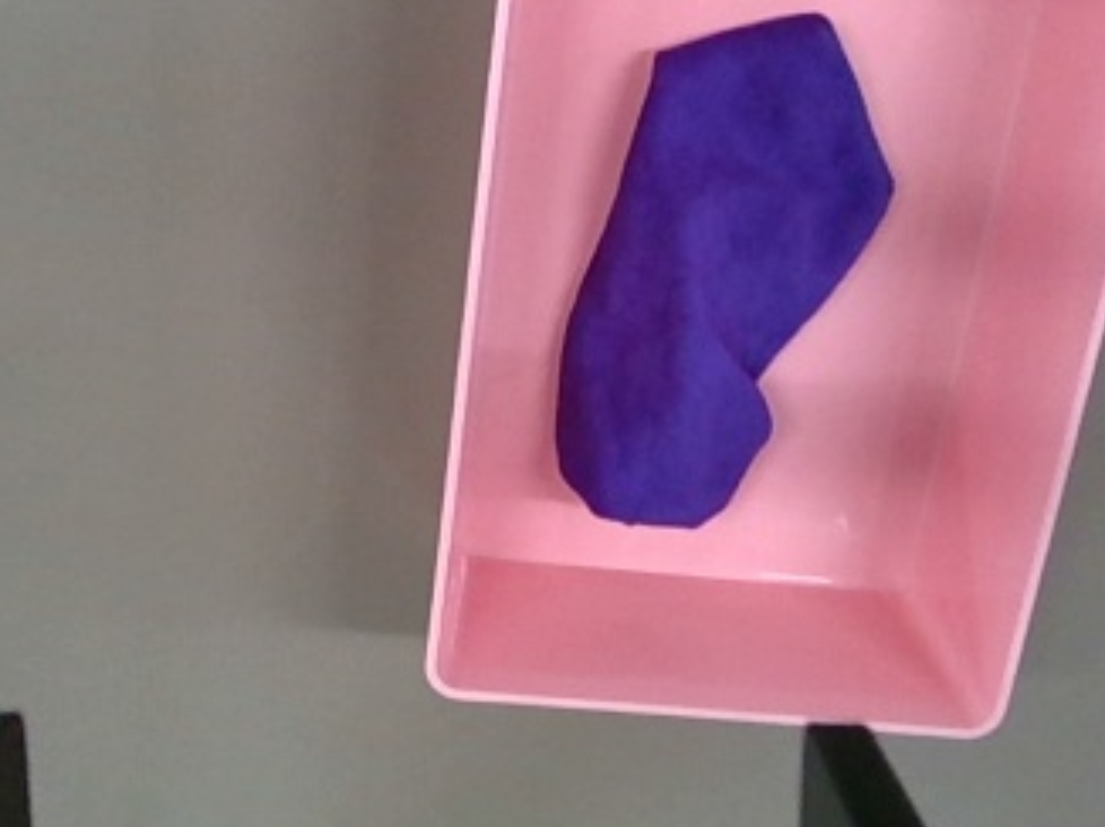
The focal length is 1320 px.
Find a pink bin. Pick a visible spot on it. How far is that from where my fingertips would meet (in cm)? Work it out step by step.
Where the fingertips would meet: pixel (430, 750), depth ≈ 16.4 cm
Pink bin: pixel (859, 588), depth ≈ 63.3 cm
Ahead = object depth − fingertip depth = 63.3 − 16.4 = 46.9 cm
Right of the fingertips ≈ 17.6 cm
Down from the fingertips ≈ 9.2 cm
Distance = √(ahead² + right² + down²) = √(46.9² + 17.6² + 9.2²) = 50.9 cm
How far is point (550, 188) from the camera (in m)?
0.571
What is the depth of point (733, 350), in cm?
56.6
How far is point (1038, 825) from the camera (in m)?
0.679
